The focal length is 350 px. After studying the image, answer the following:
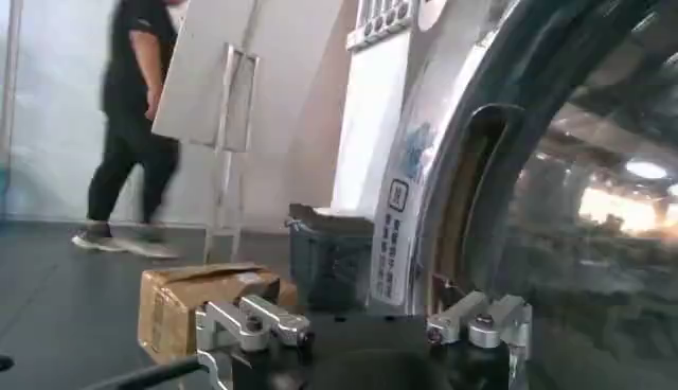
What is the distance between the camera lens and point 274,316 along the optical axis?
0.461 ft

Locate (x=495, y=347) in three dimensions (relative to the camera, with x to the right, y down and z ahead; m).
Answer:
(0.060, 0.057, 0.137)

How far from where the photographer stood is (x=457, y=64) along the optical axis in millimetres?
229

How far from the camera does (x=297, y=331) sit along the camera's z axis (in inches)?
5.24

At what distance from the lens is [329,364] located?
12.3 cm

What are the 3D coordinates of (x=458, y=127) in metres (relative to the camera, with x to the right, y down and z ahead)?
(0.078, -0.050, 0.238)

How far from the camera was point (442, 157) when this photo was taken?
0.24 meters

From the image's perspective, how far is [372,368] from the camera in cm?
12.2

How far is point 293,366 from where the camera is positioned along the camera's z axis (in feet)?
0.40

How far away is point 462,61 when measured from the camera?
0.23 metres

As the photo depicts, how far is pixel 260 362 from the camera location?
126 mm

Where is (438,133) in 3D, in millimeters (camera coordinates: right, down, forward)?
(65, -47, 239)
